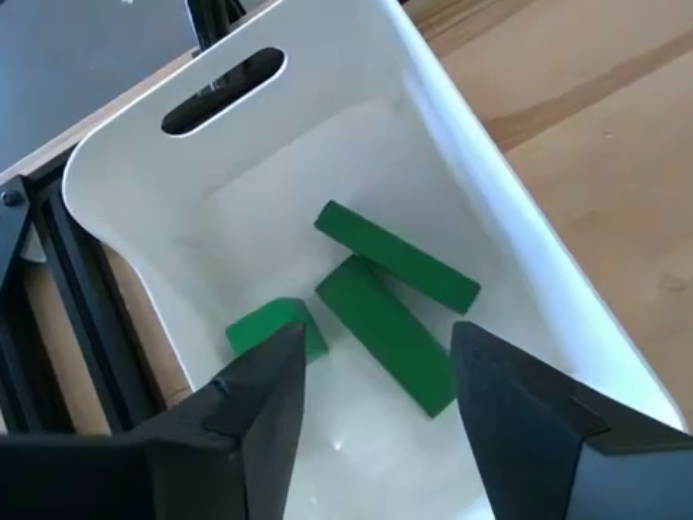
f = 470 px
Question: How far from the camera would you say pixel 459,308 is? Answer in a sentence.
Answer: The picture puts pixel 459,308 at a depth of 20 centimeters.

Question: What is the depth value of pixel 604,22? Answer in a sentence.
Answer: Looking through the camera, pixel 604,22 is about 22 centimeters away.

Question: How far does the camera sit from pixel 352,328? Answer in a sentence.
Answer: The depth at pixel 352,328 is 21 centimeters.

